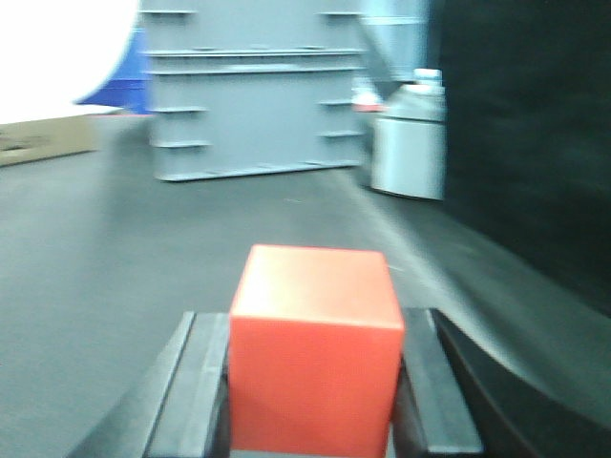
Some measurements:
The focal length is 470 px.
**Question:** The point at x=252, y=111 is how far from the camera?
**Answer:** 33.3 inches

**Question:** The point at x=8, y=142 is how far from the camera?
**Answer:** 37.0 inches

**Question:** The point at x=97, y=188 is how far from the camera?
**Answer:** 33.5 inches

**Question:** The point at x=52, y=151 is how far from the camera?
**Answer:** 39.4 inches

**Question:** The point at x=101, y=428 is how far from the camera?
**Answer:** 3.0 inches

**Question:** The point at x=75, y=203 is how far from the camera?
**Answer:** 30.9 inches

